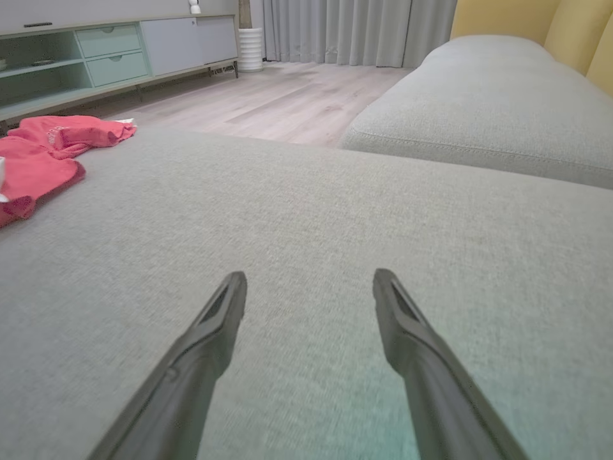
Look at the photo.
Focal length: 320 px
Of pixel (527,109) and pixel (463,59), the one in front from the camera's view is pixel (527,109).
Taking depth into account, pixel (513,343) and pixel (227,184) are 25 cm apart.
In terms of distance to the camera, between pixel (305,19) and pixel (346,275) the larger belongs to pixel (305,19).
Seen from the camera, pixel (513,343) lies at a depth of 15 cm.
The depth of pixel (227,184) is 30 cm.
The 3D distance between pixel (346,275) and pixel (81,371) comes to 15 cm.
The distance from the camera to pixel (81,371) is 15 cm.
